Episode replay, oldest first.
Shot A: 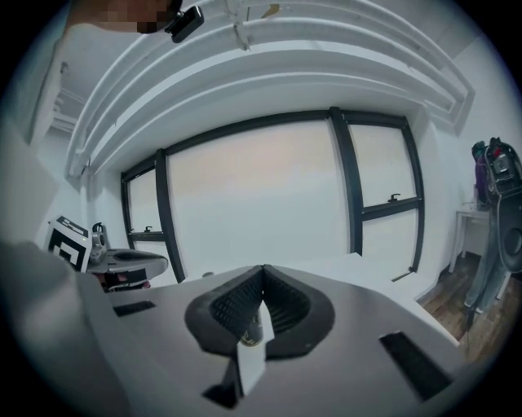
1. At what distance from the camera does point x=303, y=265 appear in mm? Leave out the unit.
621
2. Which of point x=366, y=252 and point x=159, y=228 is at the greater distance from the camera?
point x=159, y=228
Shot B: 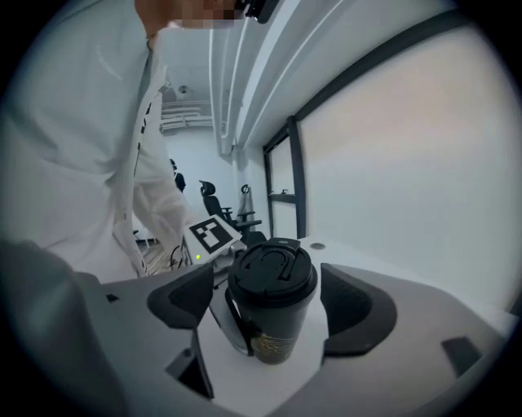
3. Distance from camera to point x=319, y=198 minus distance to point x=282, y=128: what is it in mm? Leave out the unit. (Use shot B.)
-418
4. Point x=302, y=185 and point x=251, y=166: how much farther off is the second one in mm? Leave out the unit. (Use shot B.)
912
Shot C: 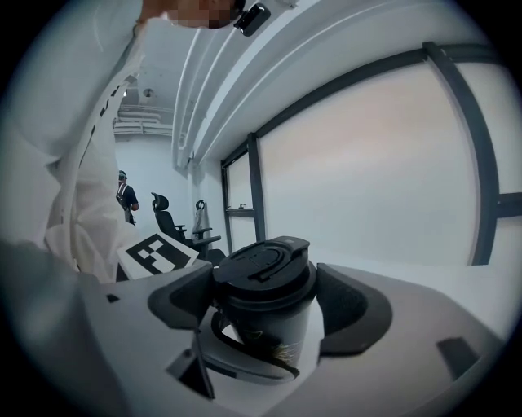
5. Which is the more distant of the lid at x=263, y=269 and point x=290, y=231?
point x=290, y=231
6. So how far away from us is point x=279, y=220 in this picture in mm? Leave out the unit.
1188
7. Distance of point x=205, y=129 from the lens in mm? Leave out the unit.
1596
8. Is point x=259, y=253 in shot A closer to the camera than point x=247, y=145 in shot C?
Yes
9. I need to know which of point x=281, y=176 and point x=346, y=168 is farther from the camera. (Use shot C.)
point x=281, y=176
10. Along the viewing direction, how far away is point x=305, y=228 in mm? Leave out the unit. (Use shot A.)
953
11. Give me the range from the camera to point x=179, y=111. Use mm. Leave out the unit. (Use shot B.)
2198
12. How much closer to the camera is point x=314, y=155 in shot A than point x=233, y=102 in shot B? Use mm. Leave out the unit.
271
